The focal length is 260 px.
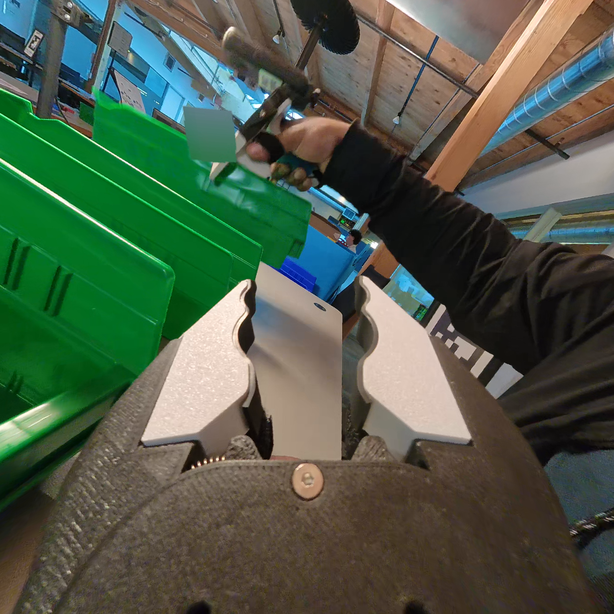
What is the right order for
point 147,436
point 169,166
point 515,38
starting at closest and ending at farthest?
point 147,436
point 169,166
point 515,38

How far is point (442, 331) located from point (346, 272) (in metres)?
0.379

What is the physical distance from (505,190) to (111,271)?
480.3cm

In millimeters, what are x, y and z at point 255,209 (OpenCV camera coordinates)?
(-70, -131, 347)

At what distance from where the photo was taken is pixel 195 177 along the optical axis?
1.086 feet

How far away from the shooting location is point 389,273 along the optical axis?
1.758 metres

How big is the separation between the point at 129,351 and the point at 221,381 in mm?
78

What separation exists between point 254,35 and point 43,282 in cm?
653.5

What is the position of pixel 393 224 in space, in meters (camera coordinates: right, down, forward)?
(0.124, -0.118, 0.370)

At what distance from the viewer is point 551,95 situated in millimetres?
1848

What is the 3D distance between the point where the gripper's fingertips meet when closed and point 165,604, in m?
0.131

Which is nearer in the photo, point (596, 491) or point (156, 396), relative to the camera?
point (156, 396)

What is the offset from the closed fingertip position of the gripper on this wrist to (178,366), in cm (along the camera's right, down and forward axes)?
(-4.0, 3.5, -7.2)

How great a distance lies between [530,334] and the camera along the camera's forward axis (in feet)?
1.062

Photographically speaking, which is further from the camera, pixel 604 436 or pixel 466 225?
pixel 466 225

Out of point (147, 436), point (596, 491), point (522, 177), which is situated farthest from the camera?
point (522, 177)

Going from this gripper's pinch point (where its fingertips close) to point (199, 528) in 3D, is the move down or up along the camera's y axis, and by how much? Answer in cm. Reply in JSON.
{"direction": "down", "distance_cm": 5.4}

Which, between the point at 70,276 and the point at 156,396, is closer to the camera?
the point at 156,396

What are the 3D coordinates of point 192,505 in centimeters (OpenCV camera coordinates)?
(-2.1, 3.6, 4.7)

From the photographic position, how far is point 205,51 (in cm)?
498.0

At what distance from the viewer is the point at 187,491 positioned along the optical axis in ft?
0.160

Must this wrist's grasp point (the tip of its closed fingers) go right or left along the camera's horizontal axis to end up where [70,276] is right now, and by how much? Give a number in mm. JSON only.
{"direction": "left", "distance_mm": 111}

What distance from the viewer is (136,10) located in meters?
4.910

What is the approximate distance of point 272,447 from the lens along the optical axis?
7.65 inches

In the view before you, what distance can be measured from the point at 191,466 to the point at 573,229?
4.583 metres

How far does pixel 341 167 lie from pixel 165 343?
0.306 m

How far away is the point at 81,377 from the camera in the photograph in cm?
12.7
